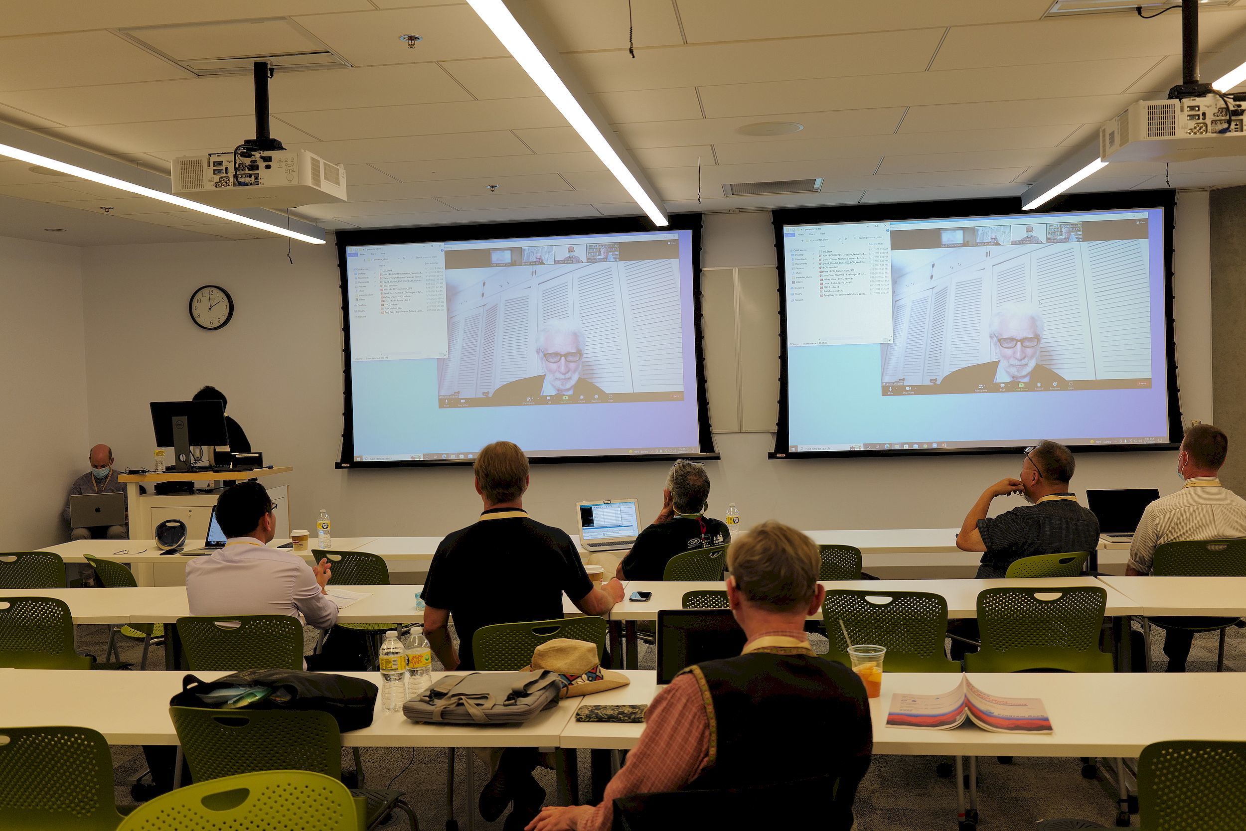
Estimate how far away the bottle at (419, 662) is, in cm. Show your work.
Edge pixels: (417, 627), (418, 695)
Physical size ~ 17.9 cm
Size in the image = sqrt((418 - 417)**2 + (695 - 627)**2) = 68 px
Focal length ~ 1210 px
Distance = focal length * physical size / size in the image = 1210 * 17.9 / 68 = 318.5 cm
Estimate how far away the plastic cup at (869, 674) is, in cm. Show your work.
Edge pixels: (868, 644), (868, 698)
Physical size ~ 13.8 cm
Size in the image = 698 - 644 = 54 px
Distance = focal length * physical size / size in the image = 1210 * 13.8 / 54 = 309.2 cm
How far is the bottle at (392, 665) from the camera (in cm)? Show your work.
Edge pixels: (392, 630), (392, 711)
Physical size ~ 20.9 cm
Size in the image = 711 - 630 = 81 px
Distance = focal length * physical size / size in the image = 1210 * 20.9 / 81 = 312.2 cm
